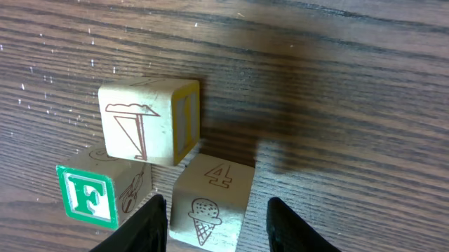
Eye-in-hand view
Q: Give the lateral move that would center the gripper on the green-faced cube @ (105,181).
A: 2.0 inches to the left
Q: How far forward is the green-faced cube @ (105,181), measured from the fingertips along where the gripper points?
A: 0.3 inches
